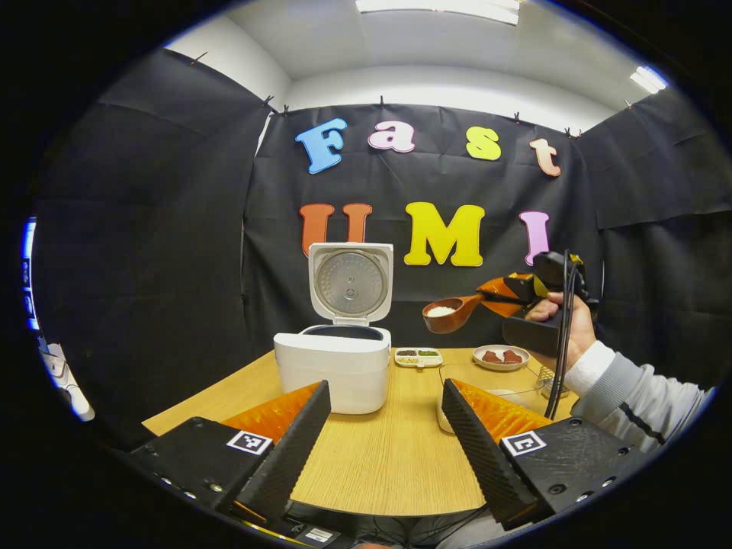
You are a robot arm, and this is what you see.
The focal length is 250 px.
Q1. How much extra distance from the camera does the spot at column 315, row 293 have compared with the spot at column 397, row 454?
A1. 35.6 cm

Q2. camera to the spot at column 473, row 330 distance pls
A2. 90.4 cm

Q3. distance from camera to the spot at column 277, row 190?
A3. 96.5 cm

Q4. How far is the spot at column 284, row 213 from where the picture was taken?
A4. 96.8 cm

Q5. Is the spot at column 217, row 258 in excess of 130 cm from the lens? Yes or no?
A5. No

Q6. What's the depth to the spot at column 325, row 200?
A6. 96.0 cm

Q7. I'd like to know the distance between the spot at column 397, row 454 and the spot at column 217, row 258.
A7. 93.1 cm

